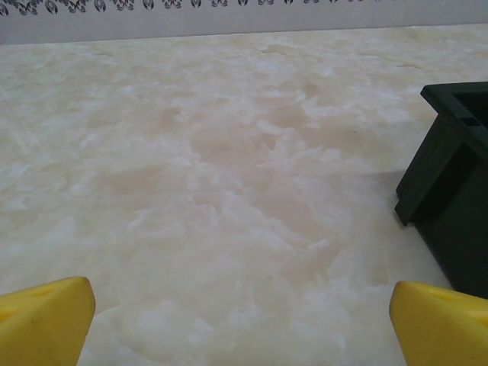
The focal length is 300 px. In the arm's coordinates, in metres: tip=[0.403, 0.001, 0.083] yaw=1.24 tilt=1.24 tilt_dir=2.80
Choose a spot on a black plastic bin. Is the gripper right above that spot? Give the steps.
Black plastic bin: pixel (443, 187)
Going straight down, the gripper lands at: (238, 359)
Offset right in the picture ≈ 0.110 m
Offset up in the picture ≈ 0.072 m
Picture right, in the arm's axes = (cos(yaw), sin(yaw)) = (cos(1.24), sin(1.24)) = (0.325, 0.946)
Picture up, in the arm's axes = (-sin(yaw), cos(yaw)) = (-0.946, 0.325)
Move = offset right × picture right + offset up × picture up = 0.110 × (0.325, 0.946) + 0.072 × (-0.946, 0.325) = (-0.032, 0.127) m
Target = tip + move = (0.403, 0.001) + (-0.032, 0.127) = (0.371, 0.128) m
Distance to move = √((-0.032)² + 0.127²) = 0.131 m
Lined up (within 0.02 m)? 0.131 ≥ 0.02, so no
